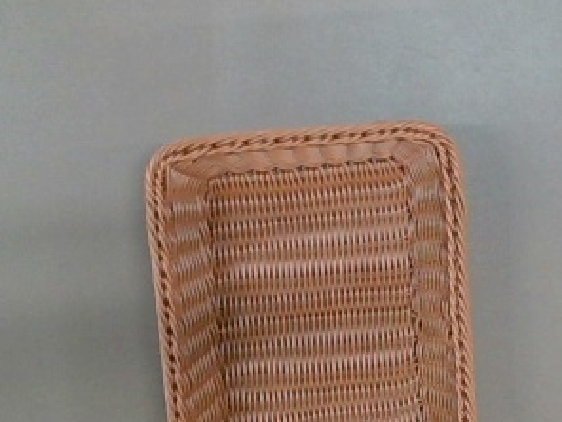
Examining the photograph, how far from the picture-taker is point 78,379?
26.33 inches

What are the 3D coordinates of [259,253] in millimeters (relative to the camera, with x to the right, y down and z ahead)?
(-17, 36, 641)

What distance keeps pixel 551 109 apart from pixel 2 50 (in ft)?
1.53

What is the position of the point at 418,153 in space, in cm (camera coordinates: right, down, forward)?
(11.2, -4.7, 58.5)

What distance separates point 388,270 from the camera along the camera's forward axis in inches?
24.89

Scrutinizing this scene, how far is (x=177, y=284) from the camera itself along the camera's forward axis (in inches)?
23.76

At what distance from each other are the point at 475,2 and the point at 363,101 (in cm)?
12.6

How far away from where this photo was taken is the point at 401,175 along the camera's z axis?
2.029ft

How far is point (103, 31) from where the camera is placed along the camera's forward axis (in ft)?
2.07

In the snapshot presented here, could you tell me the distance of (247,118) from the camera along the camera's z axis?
2.059 ft

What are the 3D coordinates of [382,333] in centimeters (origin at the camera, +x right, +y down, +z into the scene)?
(9.0, 10.7, 64.0)

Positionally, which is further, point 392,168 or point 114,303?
point 114,303

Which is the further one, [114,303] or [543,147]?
[114,303]

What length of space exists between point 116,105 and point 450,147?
0.28 meters

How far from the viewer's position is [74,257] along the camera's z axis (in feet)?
2.15

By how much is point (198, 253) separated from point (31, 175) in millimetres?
158

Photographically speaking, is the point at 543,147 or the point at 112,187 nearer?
the point at 543,147

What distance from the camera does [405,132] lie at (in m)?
0.56

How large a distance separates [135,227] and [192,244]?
0.06 meters

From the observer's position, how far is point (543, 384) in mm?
632

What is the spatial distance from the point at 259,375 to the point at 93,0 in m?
0.35
